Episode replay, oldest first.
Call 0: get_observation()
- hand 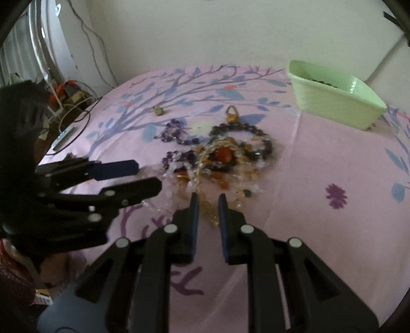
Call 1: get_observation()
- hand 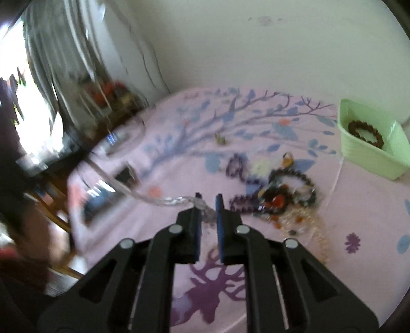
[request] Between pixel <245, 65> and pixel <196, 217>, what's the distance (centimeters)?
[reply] Approximately 44.3 cm.
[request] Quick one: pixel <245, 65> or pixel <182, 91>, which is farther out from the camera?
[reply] Pixel <182, 91> is deeper.
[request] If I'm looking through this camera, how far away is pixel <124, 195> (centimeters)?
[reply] It's about 26.9 cm away.
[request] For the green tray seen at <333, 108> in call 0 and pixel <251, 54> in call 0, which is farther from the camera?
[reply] Looks like pixel <251, 54> in call 0.
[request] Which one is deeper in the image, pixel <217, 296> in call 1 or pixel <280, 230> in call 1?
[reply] Looks like pixel <280, 230> in call 1.
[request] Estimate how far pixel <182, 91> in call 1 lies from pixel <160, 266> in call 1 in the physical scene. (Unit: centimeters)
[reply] I'd say 66.6 cm.
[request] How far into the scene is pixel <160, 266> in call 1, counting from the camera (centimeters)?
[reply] About 5.1 cm.
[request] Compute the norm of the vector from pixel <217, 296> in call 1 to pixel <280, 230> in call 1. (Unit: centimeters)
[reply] Around 10.3 cm, point to point.
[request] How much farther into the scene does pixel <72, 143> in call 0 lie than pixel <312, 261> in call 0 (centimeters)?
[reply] Close to 23.5 cm.
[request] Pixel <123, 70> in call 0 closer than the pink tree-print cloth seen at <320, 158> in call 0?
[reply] no
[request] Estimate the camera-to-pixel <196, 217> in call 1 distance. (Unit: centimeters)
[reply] 8.7 cm from the camera.
